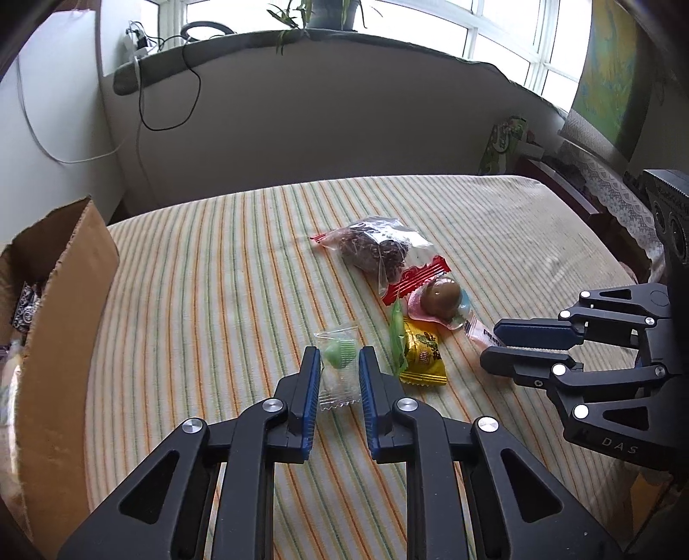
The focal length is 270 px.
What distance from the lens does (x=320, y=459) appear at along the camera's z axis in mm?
105

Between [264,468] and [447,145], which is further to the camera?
[447,145]

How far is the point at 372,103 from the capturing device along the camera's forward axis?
20.87 inches

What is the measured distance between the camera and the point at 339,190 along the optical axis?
247mm

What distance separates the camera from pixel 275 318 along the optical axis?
153mm

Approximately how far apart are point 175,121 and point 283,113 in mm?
248

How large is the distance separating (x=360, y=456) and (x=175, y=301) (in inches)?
5.72

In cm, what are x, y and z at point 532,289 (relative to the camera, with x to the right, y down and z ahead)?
(16.7, 0.3, 18.7)

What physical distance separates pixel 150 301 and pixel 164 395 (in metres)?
0.07

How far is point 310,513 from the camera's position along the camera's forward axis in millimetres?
86

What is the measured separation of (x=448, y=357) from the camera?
5.69 inches

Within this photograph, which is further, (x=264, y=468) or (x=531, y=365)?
(x=531, y=365)

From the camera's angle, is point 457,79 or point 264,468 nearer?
point 264,468

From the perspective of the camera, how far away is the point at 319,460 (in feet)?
0.34

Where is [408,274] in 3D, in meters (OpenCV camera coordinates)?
(0.042, -0.007, 0.159)

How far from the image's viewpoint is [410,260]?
0.16m

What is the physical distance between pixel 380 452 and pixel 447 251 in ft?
0.58
